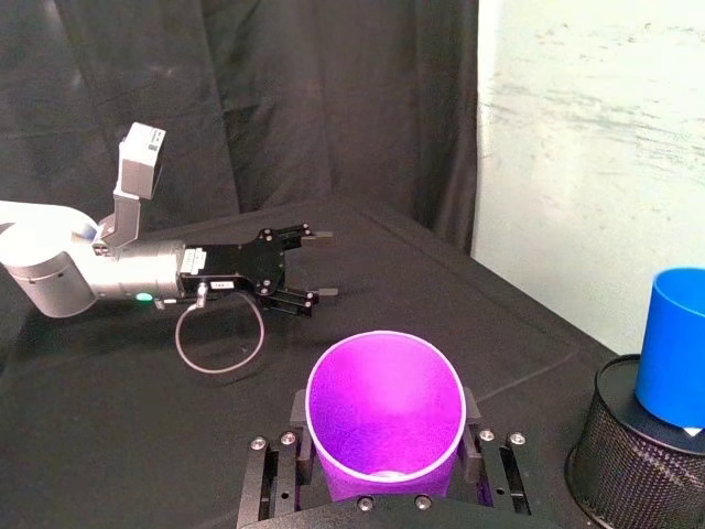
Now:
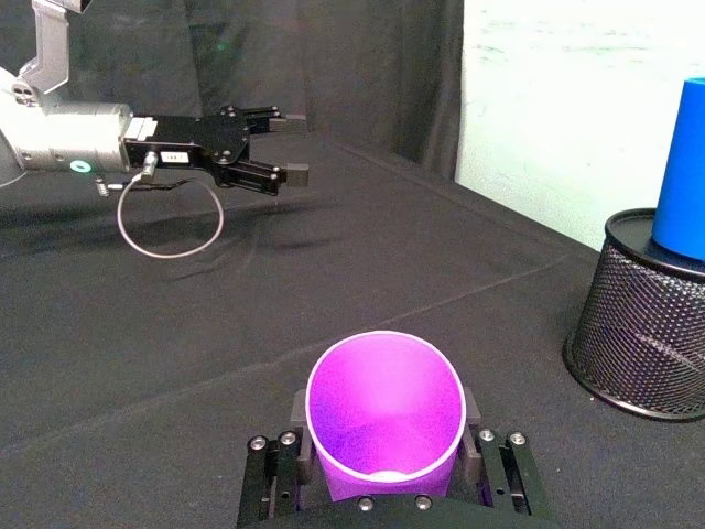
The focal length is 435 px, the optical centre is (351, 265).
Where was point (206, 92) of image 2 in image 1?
[238, 167]
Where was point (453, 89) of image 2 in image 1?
[469, 145]
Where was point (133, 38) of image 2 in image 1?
[173, 128]
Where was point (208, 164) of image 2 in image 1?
[251, 290]
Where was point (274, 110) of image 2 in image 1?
[305, 228]
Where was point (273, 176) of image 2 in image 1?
[308, 304]
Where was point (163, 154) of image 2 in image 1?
[212, 283]
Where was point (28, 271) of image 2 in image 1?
[98, 375]
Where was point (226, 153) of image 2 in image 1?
[266, 283]
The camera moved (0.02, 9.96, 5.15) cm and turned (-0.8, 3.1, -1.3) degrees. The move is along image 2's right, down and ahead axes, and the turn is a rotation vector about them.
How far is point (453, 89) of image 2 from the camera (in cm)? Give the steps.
In image 1: (469, 145)
Lens distortion: small
With the camera's turn undone = (469, 145) rotated by (0.8, -3.1, 1.3) degrees = (447, 142)
Disparity in y = 142 − 89 = 53 px
Pixels from centre = 142 − 265 = -123 px
Depth = (focal length × move down − pixels from centre × move ahead) / disparity = (435 × 9.96 − (-123) × 5.15) / 53 = (4332.6 − (-633.45)) / 53 = 4966.05 / 53 = 93.7 cm
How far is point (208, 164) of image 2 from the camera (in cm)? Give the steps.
In image 1: (251, 290)
Lens distortion: small
With the camera's turn undone = (251, 290) rotated by (0.8, -3.1, 1.3) degrees = (225, 282)
Disparity in y = 282 − 164 = 118 px
Pixels from centre = 282 − 265 = 17 px
Depth = (focal length × move down − pixels from centre × move ahead) / disparity = (435 × 9.96 − 17 × 5.15) / 118 = (4332.6 − 87.55) / 118 = 4245.05 / 118 = 36.0 cm
